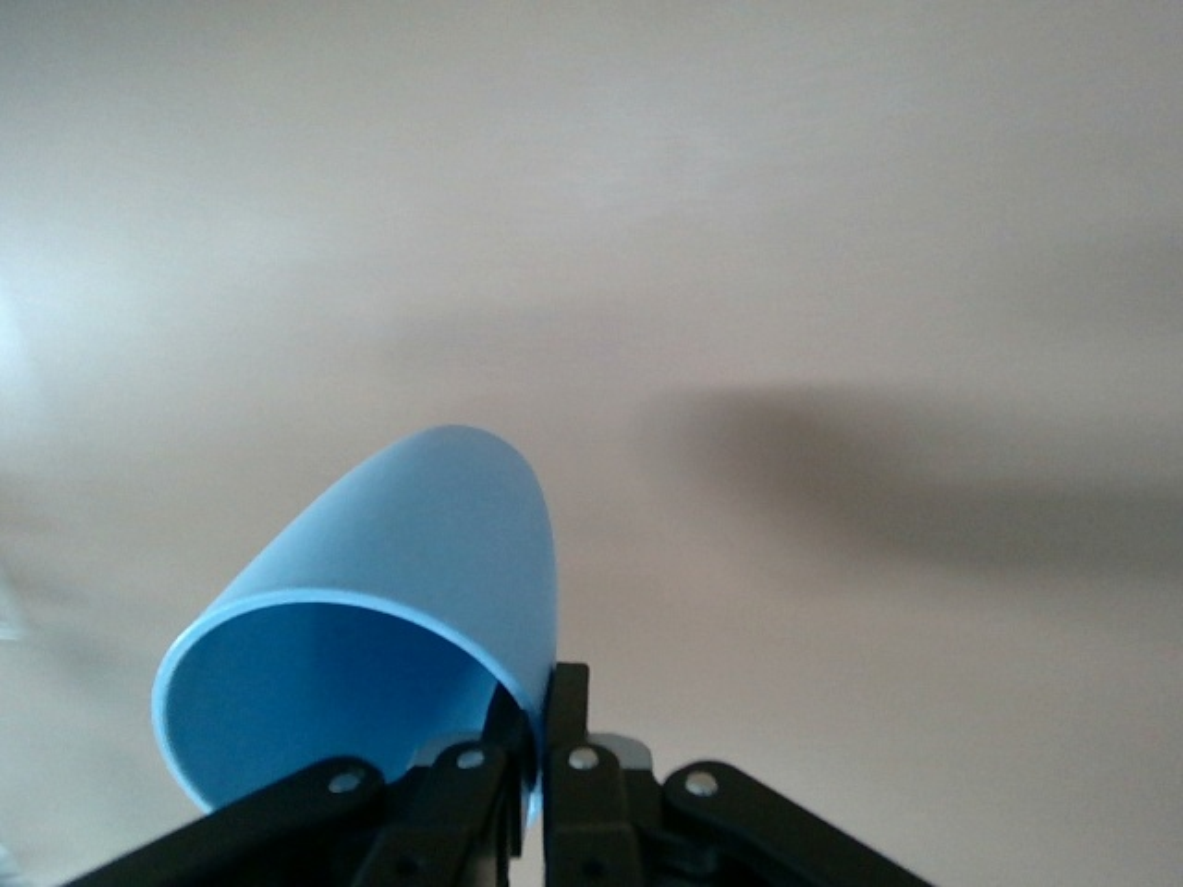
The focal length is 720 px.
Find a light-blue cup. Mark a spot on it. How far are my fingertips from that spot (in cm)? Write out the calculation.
Where the fingertips would meet: pixel (549, 706), depth ≈ 16.4 cm
Light-blue cup: pixel (366, 638), depth ≈ 18.9 cm
Ahead = object depth − fingertip depth = 18.9 − 16.4 = 2.5 cm
Right of the fingertips ≈ -5.0 cm
Down from the fingertips ≈ -0.9 cm
Distance = √(ahead² + right² + down²) = √(2.5² + (-5.0)² + (-0.9)²) = 5.7 cm
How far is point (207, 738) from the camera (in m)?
0.142
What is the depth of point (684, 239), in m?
0.300
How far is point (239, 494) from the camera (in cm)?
53.1
